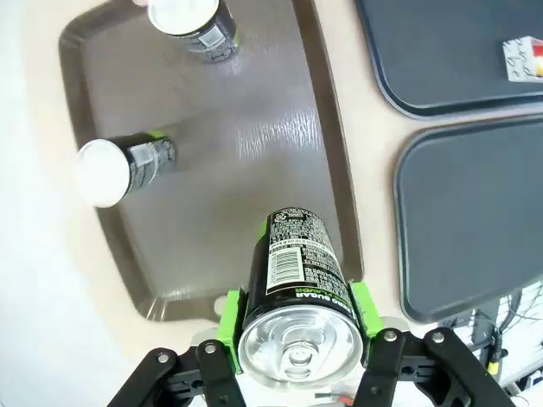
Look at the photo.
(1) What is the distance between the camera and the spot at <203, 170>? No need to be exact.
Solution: Depth: 33 centimeters.
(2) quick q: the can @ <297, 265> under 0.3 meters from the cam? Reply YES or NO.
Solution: YES.
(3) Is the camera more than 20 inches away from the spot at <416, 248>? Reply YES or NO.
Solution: NO.
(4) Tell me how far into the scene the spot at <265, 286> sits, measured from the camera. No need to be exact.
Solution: 12 centimeters.
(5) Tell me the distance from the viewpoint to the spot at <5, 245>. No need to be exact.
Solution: The depth is 38 centimeters.
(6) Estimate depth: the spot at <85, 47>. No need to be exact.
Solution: Maybe 29 centimeters.
